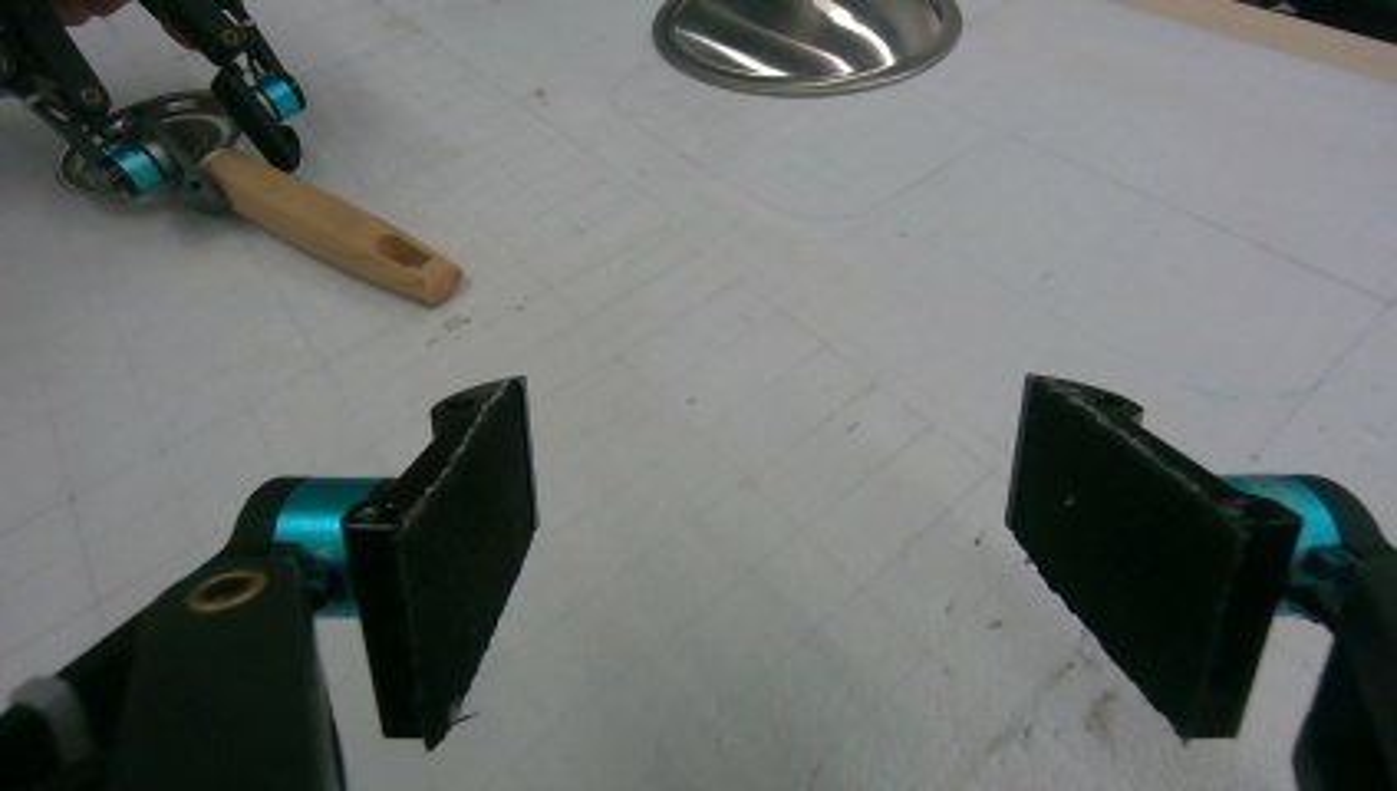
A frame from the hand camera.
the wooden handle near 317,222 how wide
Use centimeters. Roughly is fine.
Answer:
2
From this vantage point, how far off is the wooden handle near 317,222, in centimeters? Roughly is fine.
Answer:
24
